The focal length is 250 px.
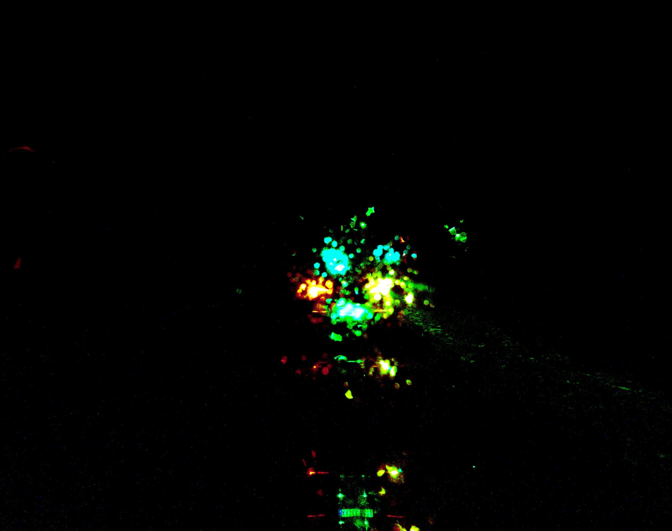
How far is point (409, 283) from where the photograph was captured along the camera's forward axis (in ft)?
46.2

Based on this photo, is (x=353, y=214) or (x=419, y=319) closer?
(x=419, y=319)

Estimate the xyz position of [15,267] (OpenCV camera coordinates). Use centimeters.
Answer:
(-1253, 14, 968)

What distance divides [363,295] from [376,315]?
0.46 m

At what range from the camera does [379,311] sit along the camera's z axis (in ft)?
16.2

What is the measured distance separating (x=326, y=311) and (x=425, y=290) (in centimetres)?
742

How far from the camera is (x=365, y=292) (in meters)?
4.97

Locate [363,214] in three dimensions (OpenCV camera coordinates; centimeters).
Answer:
(462, -991, 5139)

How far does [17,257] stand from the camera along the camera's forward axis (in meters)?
10.1

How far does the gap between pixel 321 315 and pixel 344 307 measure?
0.49 metres

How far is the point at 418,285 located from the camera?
1212cm

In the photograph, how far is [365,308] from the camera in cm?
491

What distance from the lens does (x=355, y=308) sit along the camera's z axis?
16.1ft

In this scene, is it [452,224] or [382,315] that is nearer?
[382,315]

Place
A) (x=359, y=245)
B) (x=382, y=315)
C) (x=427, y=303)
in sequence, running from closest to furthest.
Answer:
1. (x=382, y=315)
2. (x=427, y=303)
3. (x=359, y=245)

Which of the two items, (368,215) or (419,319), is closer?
(419,319)

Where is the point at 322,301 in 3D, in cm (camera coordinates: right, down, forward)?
(-36, 74, 501)

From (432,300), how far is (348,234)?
41.2m

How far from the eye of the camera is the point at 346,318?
4.88m

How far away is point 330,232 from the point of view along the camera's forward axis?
50606mm

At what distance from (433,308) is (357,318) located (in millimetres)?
3915

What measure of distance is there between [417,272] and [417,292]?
125cm

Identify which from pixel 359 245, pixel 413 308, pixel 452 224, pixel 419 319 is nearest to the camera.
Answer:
pixel 419 319
